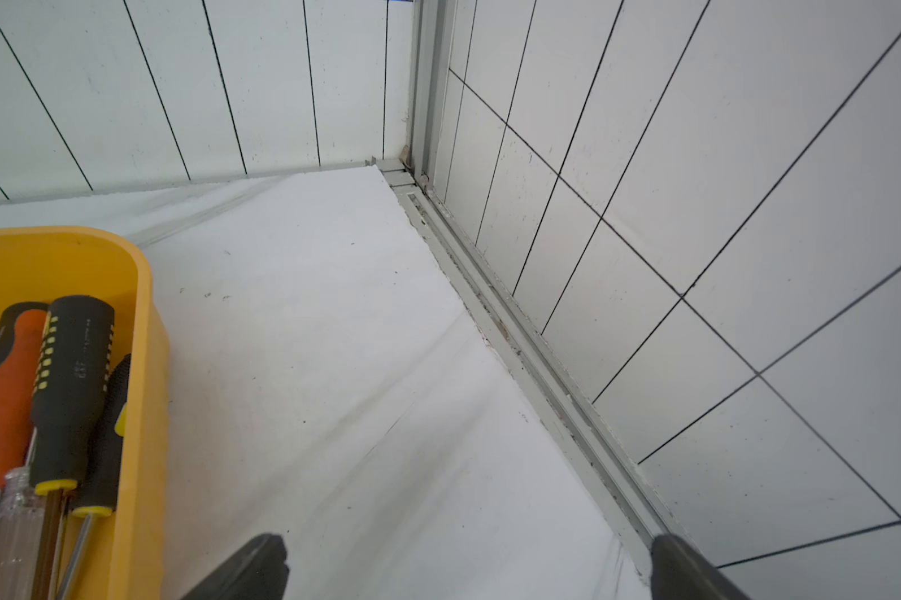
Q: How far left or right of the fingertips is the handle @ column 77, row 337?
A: The TCP must translate sideways to align with the handle @ column 77, row 337, by 20.2 centimeters left.
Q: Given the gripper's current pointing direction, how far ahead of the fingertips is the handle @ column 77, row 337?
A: Along where the gripper points, the separation between its tips and the handle @ column 77, row 337 is 11.0 centimeters.
